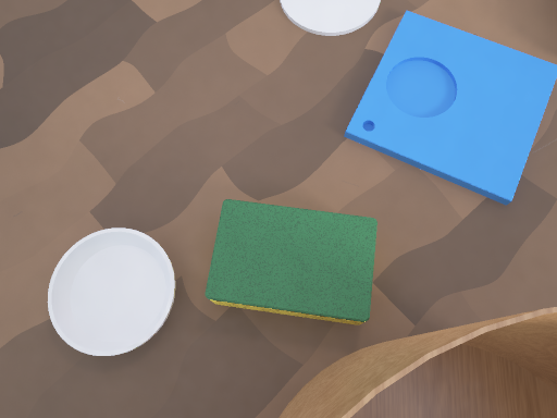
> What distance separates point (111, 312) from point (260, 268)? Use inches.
approx. 4.2 inches
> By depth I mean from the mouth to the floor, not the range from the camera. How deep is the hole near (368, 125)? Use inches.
approx. 0.2 inches
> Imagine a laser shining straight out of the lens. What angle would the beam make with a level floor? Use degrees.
approx. 72 deg
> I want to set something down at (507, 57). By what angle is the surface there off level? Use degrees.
approx. 0 deg
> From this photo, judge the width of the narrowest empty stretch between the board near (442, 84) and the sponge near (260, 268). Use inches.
approx. 2.4 inches
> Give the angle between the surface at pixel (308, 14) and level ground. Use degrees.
approx. 0 deg
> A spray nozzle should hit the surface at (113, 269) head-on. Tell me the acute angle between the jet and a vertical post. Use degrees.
approx. 0 deg
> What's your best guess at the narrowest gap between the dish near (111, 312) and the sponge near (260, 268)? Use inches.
approx. 0.9 inches
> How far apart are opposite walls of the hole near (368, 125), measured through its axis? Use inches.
approx. 0.4 inches
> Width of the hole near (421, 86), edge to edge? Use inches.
approx. 2.1 inches
